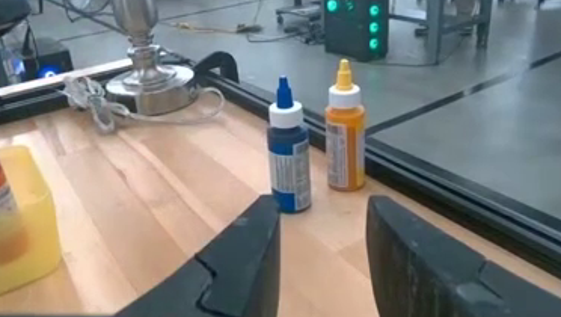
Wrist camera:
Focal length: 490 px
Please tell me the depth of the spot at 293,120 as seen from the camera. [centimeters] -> Somewhere near 39.4 centimeters.
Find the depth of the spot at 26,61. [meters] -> I'd say 2.549 meters.
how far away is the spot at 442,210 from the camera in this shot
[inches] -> Somewhere near 16.4 inches.
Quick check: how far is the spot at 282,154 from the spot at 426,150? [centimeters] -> Around 239.6 centimeters.
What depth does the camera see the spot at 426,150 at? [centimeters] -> That's 266.8 centimeters.
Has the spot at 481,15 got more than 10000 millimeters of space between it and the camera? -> No.
